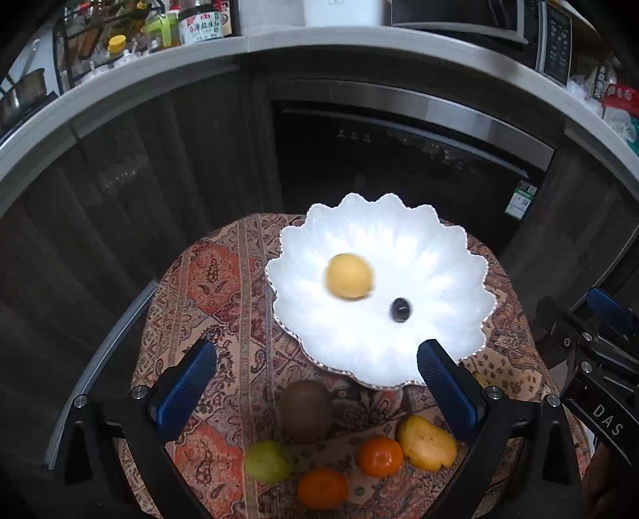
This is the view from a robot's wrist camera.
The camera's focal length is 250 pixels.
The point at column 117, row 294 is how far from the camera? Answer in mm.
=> Maybe 344 mm.
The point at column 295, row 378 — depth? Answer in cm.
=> Around 27 cm.
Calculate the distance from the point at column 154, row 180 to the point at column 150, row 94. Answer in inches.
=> roughly 6 in
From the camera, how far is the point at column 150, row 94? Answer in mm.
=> Close to 248 mm.
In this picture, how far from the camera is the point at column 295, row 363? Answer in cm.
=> Approximately 28 cm.
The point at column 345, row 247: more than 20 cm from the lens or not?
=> yes
